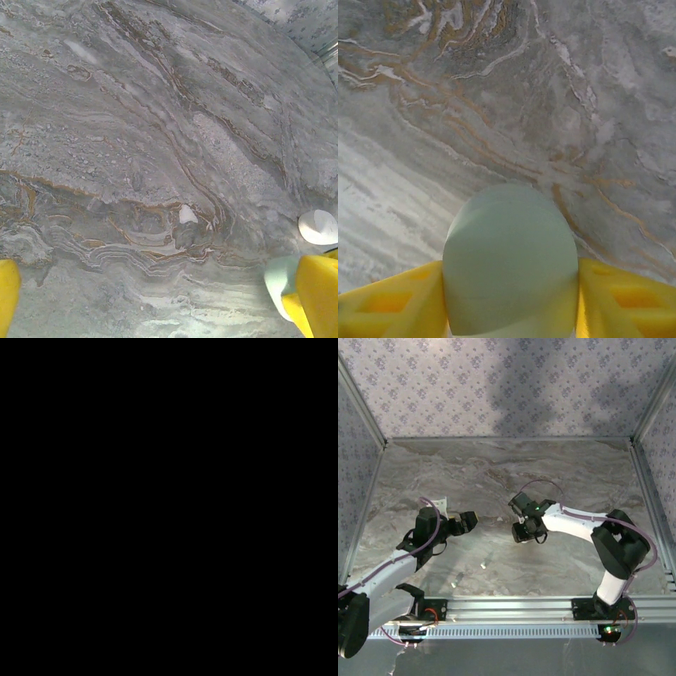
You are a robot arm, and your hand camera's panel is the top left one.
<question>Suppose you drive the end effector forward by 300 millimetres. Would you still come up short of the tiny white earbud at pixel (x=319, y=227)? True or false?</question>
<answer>False</answer>
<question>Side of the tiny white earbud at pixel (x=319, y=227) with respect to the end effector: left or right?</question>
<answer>Right</answer>
